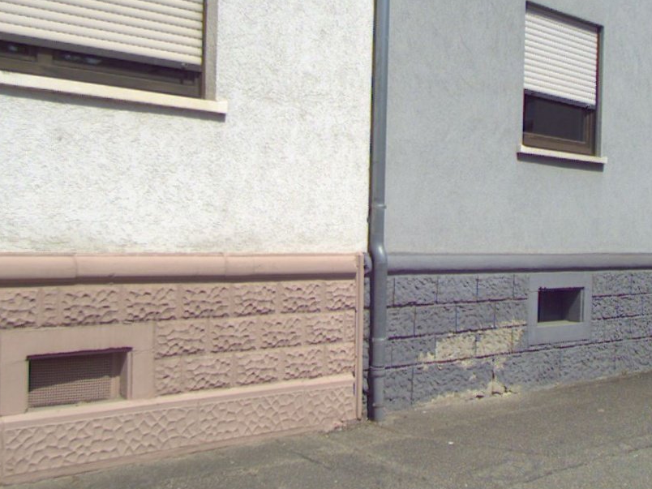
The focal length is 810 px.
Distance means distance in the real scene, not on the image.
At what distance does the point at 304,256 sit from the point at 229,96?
120cm

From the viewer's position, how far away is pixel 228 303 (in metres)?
5.38

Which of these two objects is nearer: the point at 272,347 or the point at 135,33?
the point at 135,33

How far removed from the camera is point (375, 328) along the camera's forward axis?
6188 millimetres

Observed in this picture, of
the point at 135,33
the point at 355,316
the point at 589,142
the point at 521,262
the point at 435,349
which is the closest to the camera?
the point at 135,33

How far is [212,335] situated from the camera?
17.6ft

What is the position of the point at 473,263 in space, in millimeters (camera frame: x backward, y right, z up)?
(-6831, 1259, -157)

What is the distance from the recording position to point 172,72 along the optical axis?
18.6 ft

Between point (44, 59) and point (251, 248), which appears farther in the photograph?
point (251, 248)

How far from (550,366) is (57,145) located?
4.96 meters

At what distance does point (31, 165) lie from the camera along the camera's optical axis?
4.63 m

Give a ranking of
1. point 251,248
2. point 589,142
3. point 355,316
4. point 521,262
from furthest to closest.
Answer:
point 589,142 → point 521,262 → point 355,316 → point 251,248

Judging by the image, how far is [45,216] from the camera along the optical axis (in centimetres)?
469

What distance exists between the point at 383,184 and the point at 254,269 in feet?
4.13

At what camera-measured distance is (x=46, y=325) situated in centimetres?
465

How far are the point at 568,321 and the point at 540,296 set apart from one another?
0.38 metres

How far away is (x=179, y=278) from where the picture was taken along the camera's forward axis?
204 inches

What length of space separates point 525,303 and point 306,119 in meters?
2.84

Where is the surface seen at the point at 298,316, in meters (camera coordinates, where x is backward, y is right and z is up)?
(-5.76, -0.20, -0.50)

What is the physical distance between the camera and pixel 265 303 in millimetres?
5567

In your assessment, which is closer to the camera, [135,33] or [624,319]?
[135,33]

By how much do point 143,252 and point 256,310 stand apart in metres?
0.92

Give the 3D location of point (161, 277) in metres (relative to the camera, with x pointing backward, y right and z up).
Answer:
(-5.10, -1.03, -0.20)
